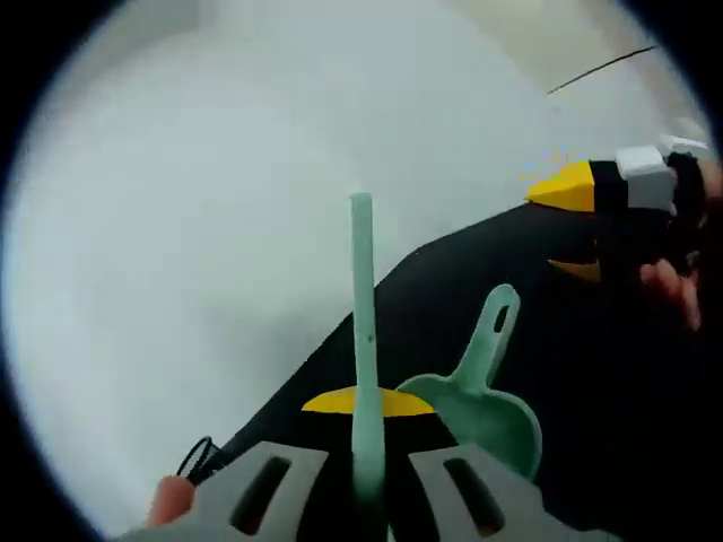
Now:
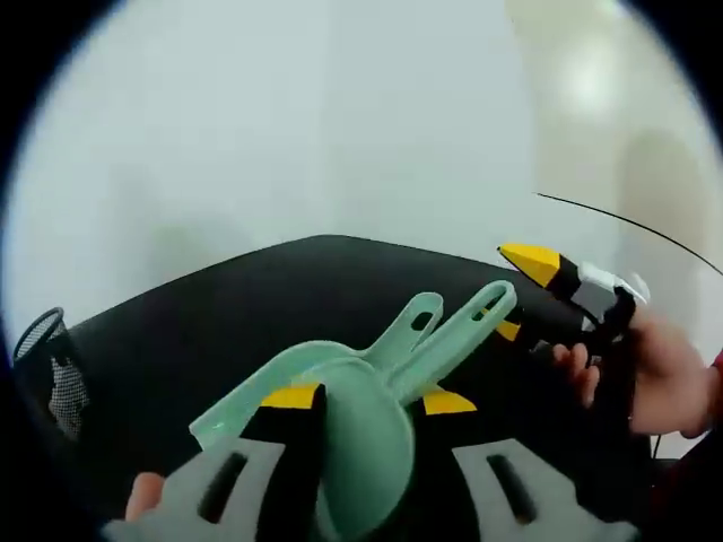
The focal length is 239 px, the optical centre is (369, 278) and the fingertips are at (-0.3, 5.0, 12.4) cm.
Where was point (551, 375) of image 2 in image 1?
[647, 303]
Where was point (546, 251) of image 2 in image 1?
[570, 170]
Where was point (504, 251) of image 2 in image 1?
[532, 197]
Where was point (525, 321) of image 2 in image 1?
[601, 254]
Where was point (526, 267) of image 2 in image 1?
[561, 201]
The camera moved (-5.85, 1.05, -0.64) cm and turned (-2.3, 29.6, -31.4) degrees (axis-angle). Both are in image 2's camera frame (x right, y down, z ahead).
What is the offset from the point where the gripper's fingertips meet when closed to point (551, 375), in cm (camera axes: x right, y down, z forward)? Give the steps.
In image 1: (647, 303)
Lens distortion: too large to triangulate
Estimated depth ~ 14.8 cm
Right of the camera ~ 15.7 cm
Down from the camera ~ 8.3 cm
From the fingertips = (right, down, depth) - fingertips = (15.7, 8.3, 14.8) - (-0.3, 5.0, 12.4) = (16.0, 3.3, 2.4) cm
Would the fingertips close on that exact spot? no
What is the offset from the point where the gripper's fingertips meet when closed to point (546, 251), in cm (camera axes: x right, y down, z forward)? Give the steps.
In image 1: (570, 170)
Lens distortion: large, but it has little effect on this depth
With the camera's turn undone = (570, 170) rotated by (2.3, -29.6, 31.4) degrees = (439, 251)
Disparity in x = 439 - 546 = -107 px
Pixels from centre = 439 - 369 = 70 px
Depth = (focal length * move right - pixels from centre * move ahead) / disparity = (239 * (-5.85) - 70 * (-0.64)) / (-107) = (-1398.15 - (-44.8)) / (-107) = -1353.35 / (-107) = 12.6 cm
Right of the camera ~ 11.7 cm
Down from the camera ~ -1.8 cm
From the fingertips = (right, down, depth) - fingertips = (11.7, -1.8, 12.6) - (-0.3, 5.0, 12.4) = (12.0, -6.8, 0.2) cm
Would the fingertips close on that exact spot? no
